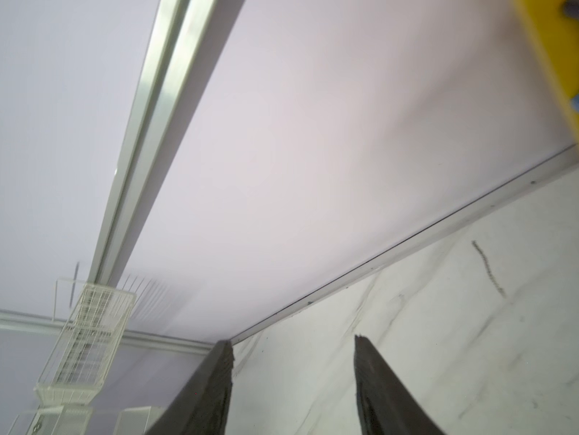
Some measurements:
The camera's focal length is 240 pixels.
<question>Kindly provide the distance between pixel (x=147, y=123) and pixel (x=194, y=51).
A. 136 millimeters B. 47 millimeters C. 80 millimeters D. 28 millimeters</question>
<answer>C</answer>
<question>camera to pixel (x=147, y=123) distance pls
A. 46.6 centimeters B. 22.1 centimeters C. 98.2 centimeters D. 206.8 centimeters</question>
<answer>B</answer>
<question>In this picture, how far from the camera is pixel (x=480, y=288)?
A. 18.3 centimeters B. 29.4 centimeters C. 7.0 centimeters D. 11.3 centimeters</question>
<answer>B</answer>
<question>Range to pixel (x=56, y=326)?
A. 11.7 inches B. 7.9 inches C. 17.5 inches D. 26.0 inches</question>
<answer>D</answer>
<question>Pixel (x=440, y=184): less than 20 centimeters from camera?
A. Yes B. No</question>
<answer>B</answer>
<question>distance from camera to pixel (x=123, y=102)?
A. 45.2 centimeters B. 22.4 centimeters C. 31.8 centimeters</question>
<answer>B</answer>
